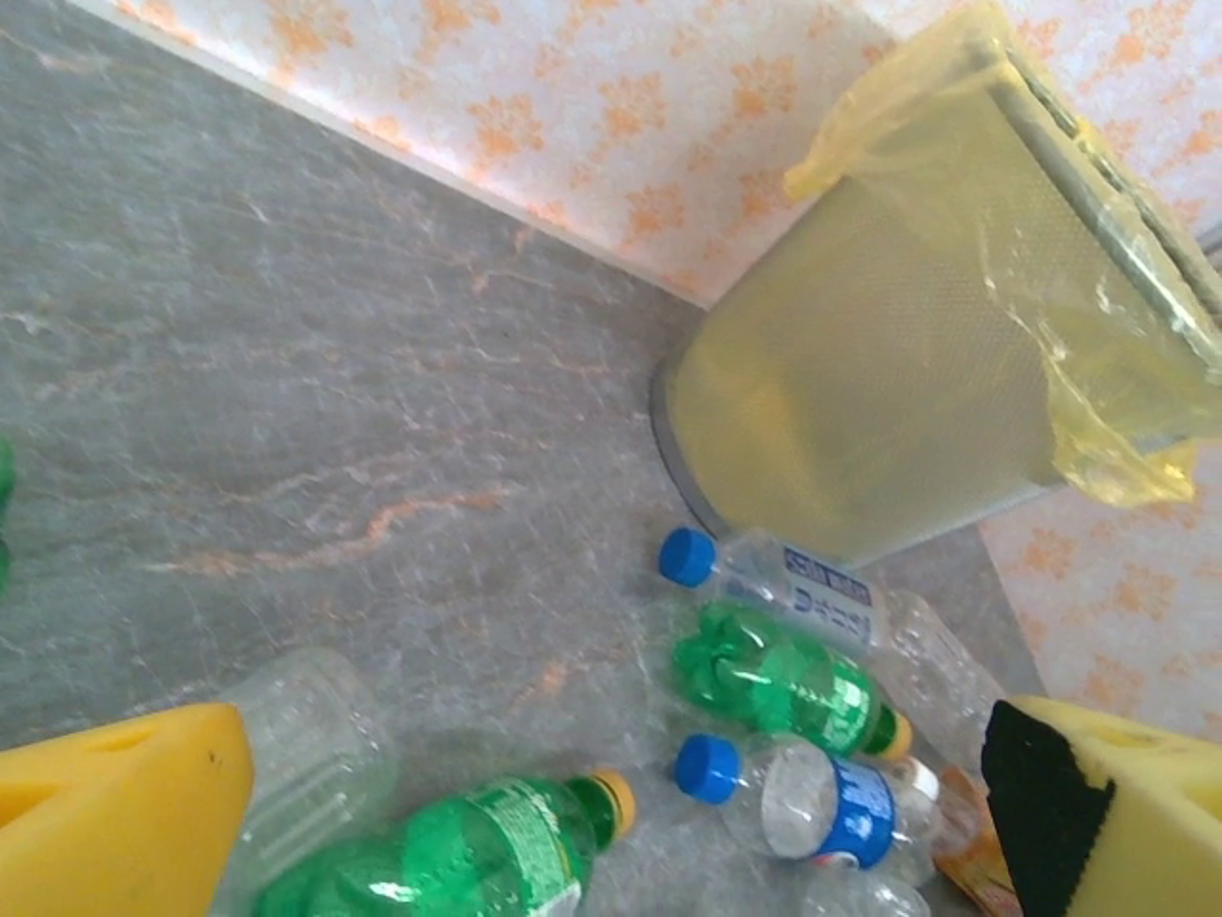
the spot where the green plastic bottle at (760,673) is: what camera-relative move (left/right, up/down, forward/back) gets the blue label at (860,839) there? 4.7 centimetres left, 7.9 centimetres up, 1.7 centimetres forward.
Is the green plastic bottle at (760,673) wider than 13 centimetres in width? No.
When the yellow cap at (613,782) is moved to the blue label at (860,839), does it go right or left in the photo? Right.
